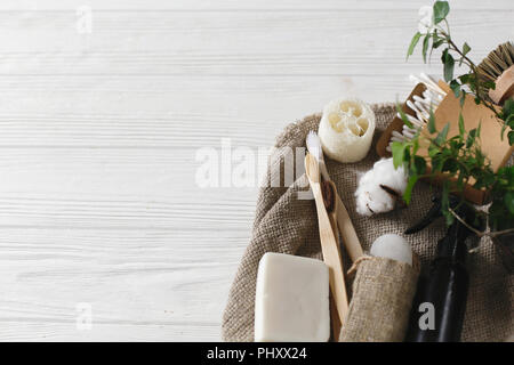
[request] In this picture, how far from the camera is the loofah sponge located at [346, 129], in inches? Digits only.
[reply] 37.3
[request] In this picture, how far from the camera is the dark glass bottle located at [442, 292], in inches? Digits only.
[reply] 33.5
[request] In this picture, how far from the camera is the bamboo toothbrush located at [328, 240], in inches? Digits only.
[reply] 36.2
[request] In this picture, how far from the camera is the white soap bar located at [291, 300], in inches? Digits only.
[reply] 33.8
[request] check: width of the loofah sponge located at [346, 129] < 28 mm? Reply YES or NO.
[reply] NO
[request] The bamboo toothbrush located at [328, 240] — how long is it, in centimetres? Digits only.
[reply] 17.9
